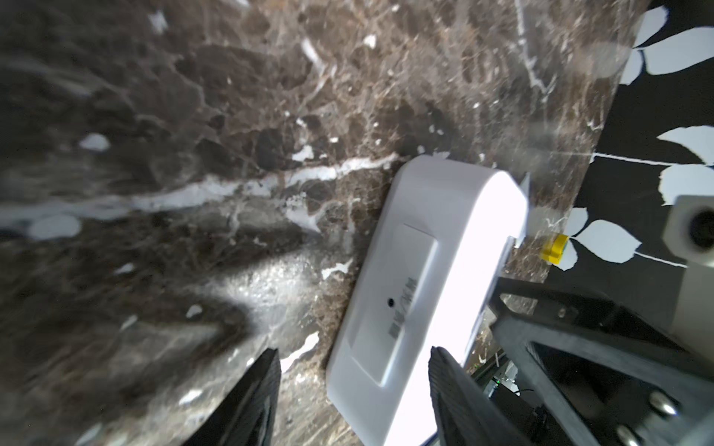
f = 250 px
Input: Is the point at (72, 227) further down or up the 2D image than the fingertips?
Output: In the 2D image, the point at (72, 227) appears further up.
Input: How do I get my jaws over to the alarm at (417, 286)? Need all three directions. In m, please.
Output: Getting the fingertips onto the alarm at (417, 286) requires moving 0.028 m right, 0.015 m up and 0.020 m forward.
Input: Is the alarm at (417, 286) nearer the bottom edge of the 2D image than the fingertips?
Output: No.
